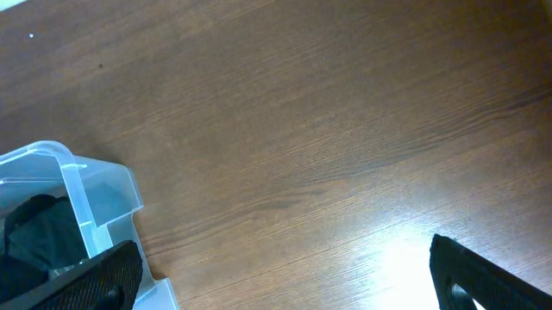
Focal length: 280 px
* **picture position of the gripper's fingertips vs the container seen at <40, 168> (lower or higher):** lower
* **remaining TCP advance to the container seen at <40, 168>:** 20.2 cm
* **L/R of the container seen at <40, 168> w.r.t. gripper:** left
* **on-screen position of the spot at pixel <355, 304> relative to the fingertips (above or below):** below
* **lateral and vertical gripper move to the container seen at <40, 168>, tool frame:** 26.2 cm left, then 7.2 cm down
